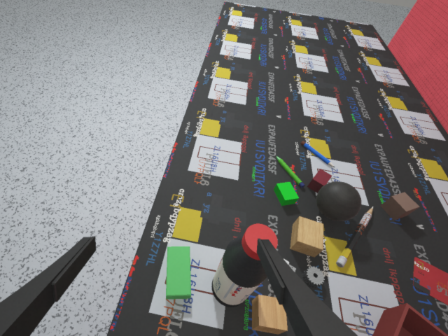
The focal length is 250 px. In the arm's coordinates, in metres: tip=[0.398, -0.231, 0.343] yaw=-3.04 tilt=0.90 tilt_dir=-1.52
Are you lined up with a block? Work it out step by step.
Block: pixel (178, 273)
Where the gripper would land if lowered straight down: (173, 321)
Gap right in the image: about 0.004 m
Gap up in the image: about 0.055 m
Image right, in the arm's axes = (cos(yaw), sin(yaw)) = (cos(-3.04), sin(-3.04)) = (-0.995, -0.101)
Image up, in the arm's axes = (-sin(yaw), cos(yaw)) = (0.101, -0.995)
Move = gap right * image right + gap up * image up = 0.004 * (-0.995, -0.101) + 0.055 * (0.101, -0.995) = (0.002, -0.055) m
New position = tip + move = (0.398, -0.231) + (0.002, -0.055) = (0.400, -0.286) m
Length of the move = sqrt(0.002^2 + (-0.055)^2) = 0.055 m
Lined up (within 0.02 m)? 0.055 >= 0.02, so no
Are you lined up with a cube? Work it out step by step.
Cube: pixel (268, 315)
Where the gripper would land if lowered straight down: (173, 321)
Gap right in the image: about 0.115 m
Gap up in the image: about 0.005 m
Image right, in the arm's axes = (cos(yaw), sin(yaw)) = (cos(-3.04), sin(-3.04)) = (-0.995, -0.101)
Image up, in the arm's axes = (-sin(yaw), cos(yaw)) = (0.101, -0.995)
Move = gap right * image right + gap up * image up = 0.115 * (-0.995, -0.101) + 0.005 * (0.101, -0.995) = (-0.114, -0.017) m
New position = tip + move = (0.398, -0.231) + (-0.114, -0.017) = (0.284, -0.248) m
Length of the move = sqrt((-0.114)^2 + (-0.017)^2) = 0.115 m
Lined up (within 0.02 m)? 0.115 >= 0.02, so no
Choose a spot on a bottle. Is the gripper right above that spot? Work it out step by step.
Bottle: pixel (241, 267)
Where the gripper would land if lowered straight down: (173, 321)
Gap right in the image: about 0.063 m
Gap up in the image: about 0.030 m
Image right, in the arm's axes = (cos(yaw), sin(yaw)) = (cos(-3.04), sin(-3.04)) = (-0.995, -0.101)
Image up, in the arm's axes = (-sin(yaw), cos(yaw)) = (0.101, -0.995)
Move = gap right * image right + gap up * image up = 0.063 * (-0.995, -0.101) + 0.030 * (0.101, -0.995) = (-0.060, -0.036) m
New position = tip + move = (0.398, -0.231) + (-0.060, -0.036) = (0.338, -0.267) m
Length of the move = sqrt((-0.060)^2 + (-0.036)^2) = 0.070 m
Lined up (within 0.02 m)? 0.070 >= 0.02, so no
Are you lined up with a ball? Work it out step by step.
Ball: pixel (339, 201)
Where the gripper would land if lowered straight down: (173, 321)
Gap right in the image: about 0.249 m
Gap up in the image: about 0.161 m
Image right, in the arm's axes = (cos(yaw), sin(yaw)) = (cos(-3.04), sin(-3.04)) = (-0.995, -0.101)
Image up, in the arm's axes = (-sin(yaw), cos(yaw)) = (0.101, -0.995)
Move = gap right * image right + gap up * image up = 0.249 * (-0.995, -0.101) + 0.161 * (0.101, -0.995) = (-0.231, -0.185) m
New position = tip + move = (0.398, -0.231) + (-0.231, -0.185) = (0.167, -0.416) m
Length of the move = sqrt((-0.231)^2 + (-0.185)^2) = 0.296 m
Lined up (within 0.02 m)? 0.296 >= 0.02, so no
